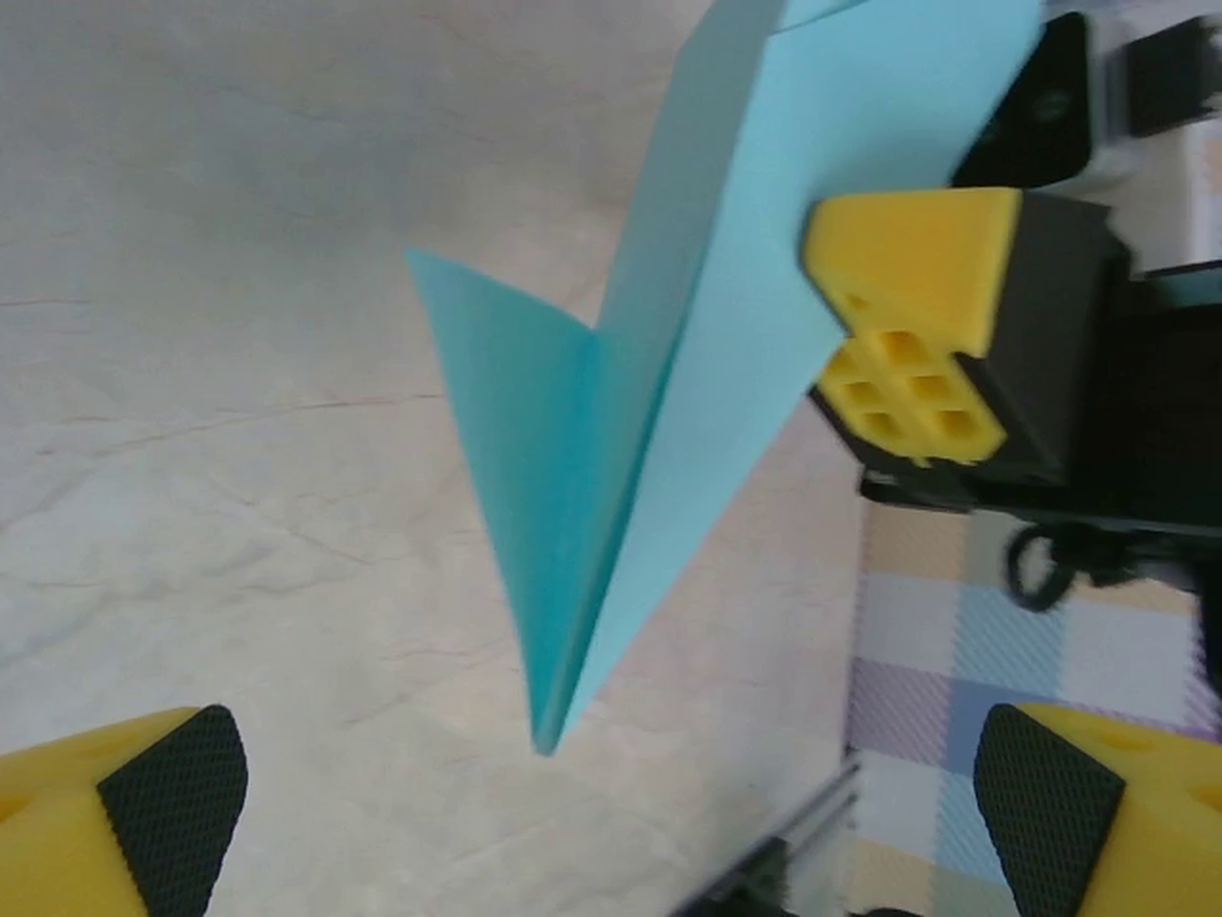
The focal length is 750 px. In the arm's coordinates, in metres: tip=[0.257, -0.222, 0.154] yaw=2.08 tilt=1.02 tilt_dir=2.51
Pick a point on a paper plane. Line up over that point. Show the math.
Paper plane: at (631, 440)
Where the gripper would land: (95, 587)
Error right in the image ≈ 0.039 m
Error up in the image ≈ 0.034 m
Image right, in the arm's axes = (cos(yaw), sin(yaw)) = (cos(2.08), sin(2.08)) = (-0.487, 0.873)
Image up, in the arm's axes = (-sin(yaw), cos(yaw)) = (-0.873, -0.487)
Move = error right × image right + error up × image up = 0.039 × (-0.487, 0.873) + 0.034 × (-0.873, -0.487) = (-0.049, 0.017) m
Target = tip + move = (0.257, -0.222) + (-0.049, 0.017) = (0.208, -0.205) m
Distance to move = √((-0.049)² + 0.017²) = 0.052 m
Lined up already (within 0.02 m)? 0.052 ≥ 0.02, so no
